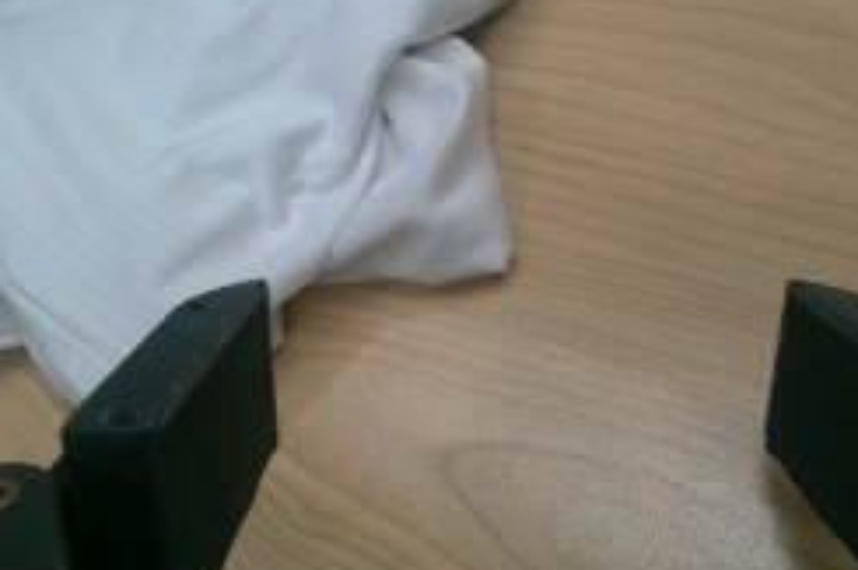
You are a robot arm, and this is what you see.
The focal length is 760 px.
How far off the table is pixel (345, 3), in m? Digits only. 0.028
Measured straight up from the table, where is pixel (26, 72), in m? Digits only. 0.037
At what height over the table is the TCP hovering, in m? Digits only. 0.018
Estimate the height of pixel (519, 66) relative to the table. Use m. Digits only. 0.000
